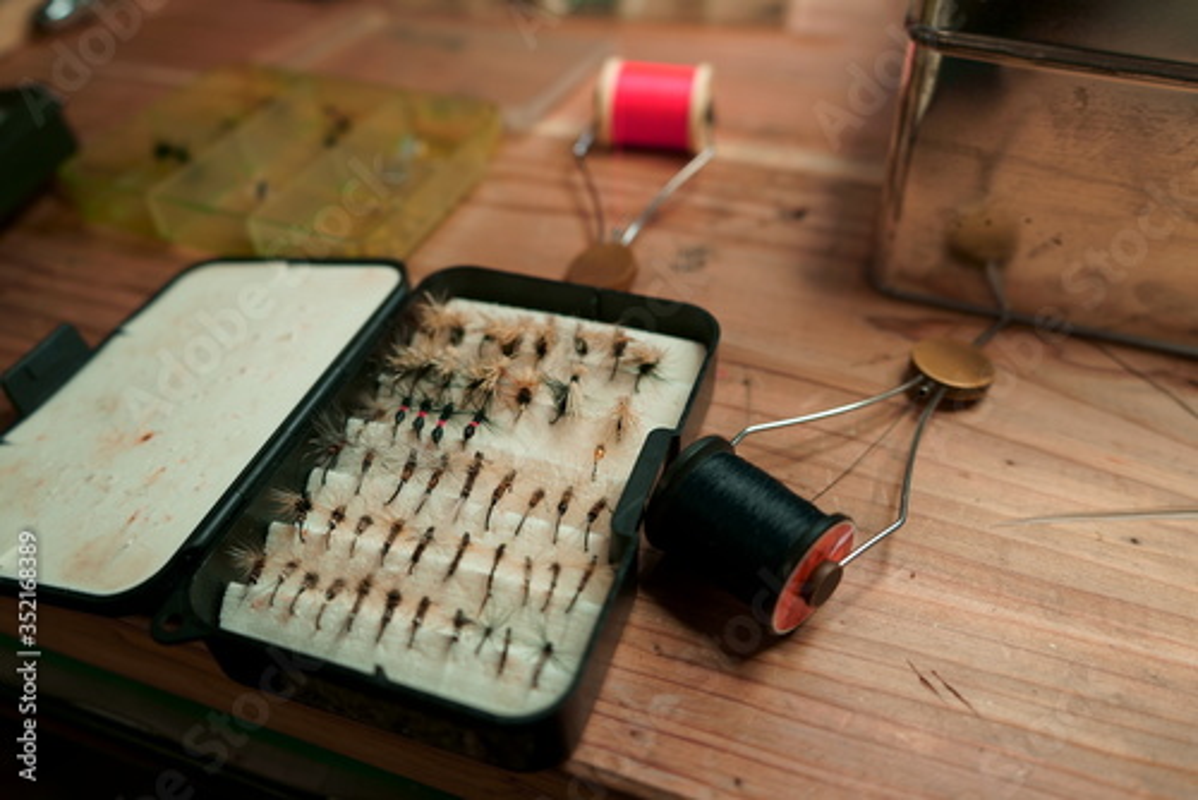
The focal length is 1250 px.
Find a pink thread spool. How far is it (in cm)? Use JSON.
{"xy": [655, 106], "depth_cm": 39.4}
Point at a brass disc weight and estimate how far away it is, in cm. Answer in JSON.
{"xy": [954, 367], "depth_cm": 31.2}
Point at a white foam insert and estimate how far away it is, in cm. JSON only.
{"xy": [509, 607], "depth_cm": 25.9}
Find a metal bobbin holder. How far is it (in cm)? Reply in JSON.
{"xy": [775, 516], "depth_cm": 25.6}
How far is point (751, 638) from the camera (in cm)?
26.4
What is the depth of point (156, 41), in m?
0.50
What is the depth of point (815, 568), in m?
0.25
